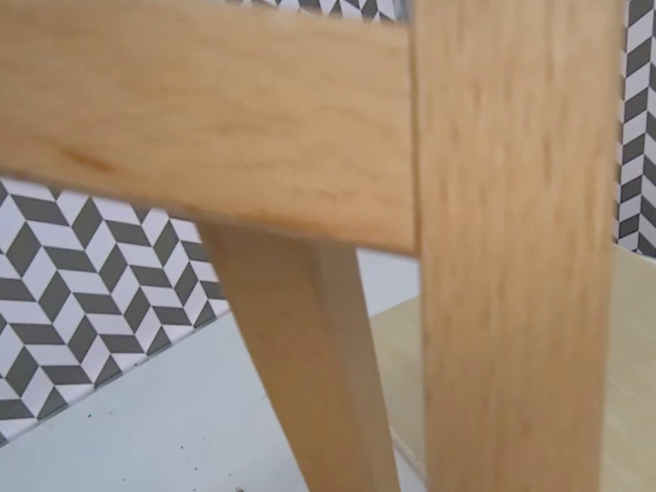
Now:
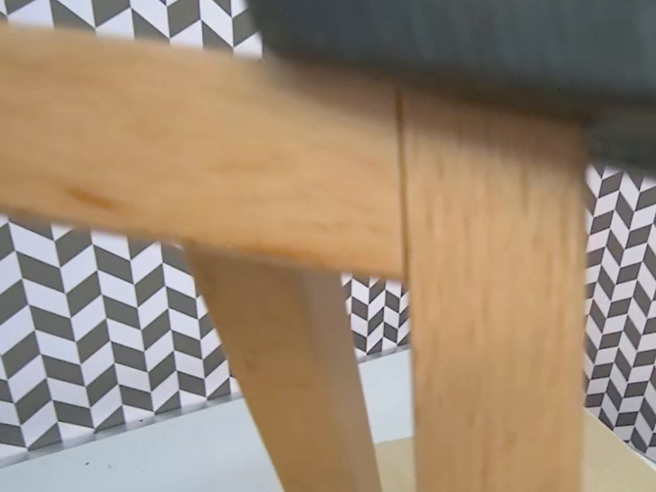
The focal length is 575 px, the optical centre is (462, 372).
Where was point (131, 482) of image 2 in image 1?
[133, 420]
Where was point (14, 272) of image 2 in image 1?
out of view
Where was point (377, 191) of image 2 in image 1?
moved
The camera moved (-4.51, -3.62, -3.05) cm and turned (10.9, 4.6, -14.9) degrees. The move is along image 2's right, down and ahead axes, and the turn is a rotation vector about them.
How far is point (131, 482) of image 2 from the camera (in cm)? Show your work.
Same point in image 1: (133, 420)
Lens distortion: small, but non-square pixels can throw off triangulation
Depth by eye: about 45.8 cm
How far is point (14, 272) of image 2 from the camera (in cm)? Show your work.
Same point in image 1: out of view, so can't triangulate
Depth by eye: about 44.3 cm
